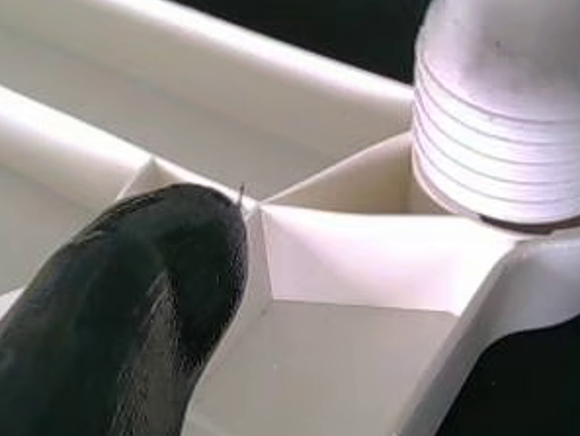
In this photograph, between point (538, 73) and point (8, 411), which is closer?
point (8, 411)

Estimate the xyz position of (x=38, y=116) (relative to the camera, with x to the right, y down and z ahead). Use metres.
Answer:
(-0.080, -0.033, 0.263)

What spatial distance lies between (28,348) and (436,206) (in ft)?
0.532

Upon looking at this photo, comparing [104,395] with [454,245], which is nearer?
[104,395]

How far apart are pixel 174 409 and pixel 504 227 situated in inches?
5.61

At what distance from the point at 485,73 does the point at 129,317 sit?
0.131 m

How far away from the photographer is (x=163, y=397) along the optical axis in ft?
0.259

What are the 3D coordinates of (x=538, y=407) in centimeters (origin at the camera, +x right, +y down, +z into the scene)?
(7.3, 5.6, 23.0)

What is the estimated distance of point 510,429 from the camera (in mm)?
227

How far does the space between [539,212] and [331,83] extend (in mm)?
93

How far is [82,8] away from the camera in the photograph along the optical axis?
0.311m

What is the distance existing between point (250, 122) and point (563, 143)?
0.139m

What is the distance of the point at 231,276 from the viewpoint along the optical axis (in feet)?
0.319

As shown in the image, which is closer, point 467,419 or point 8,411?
point 8,411

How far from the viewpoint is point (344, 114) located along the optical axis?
26.7 cm

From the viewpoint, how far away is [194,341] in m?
0.089

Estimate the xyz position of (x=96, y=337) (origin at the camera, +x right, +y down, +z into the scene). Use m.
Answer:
(-0.016, 0.010, 0.069)

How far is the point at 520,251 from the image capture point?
0.207 m

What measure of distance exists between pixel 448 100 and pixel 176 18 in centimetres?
13.2

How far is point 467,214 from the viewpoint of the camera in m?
0.207

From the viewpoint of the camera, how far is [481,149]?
0.191m
